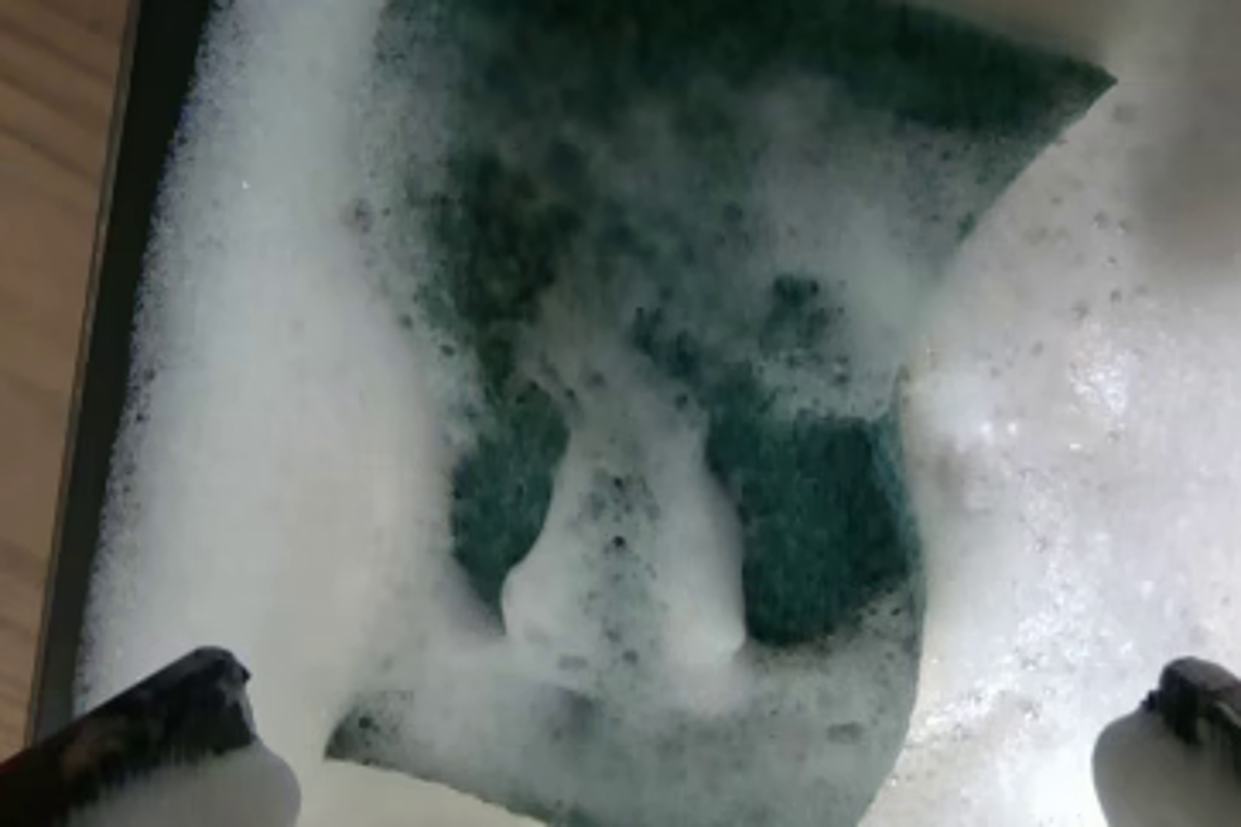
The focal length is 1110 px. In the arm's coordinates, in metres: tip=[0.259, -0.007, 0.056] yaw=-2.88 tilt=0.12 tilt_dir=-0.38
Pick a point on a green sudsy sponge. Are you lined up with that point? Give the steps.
Green sudsy sponge: at (671, 357)
Where the gripper would land: (716, 505)
Error right in the picture ~ -0.006 m
Error up in the picture ~ 0.017 m
Picture right, in the arm's axes = (cos(yaw), sin(yaw)) = (cos(-2.88), sin(-2.88)) = (-0.966, -0.259)
Picture up, in the arm's axes = (-sin(yaw), cos(yaw)) = (0.259, -0.966)
Move = error right * picture right + error up * picture up = -0.006 * (-0.966, -0.259) + 0.017 * (0.259, -0.966) = (0.010, -0.015) m
Target = tip + move = (0.259, -0.007) + (0.010, -0.015) = (0.269, -0.022) m
Length of the move = sqrt(0.010**2 + (-0.015)**2) = 0.018 m
Lined up (within 0.02 m)? 0.018 < 0.02, so yes
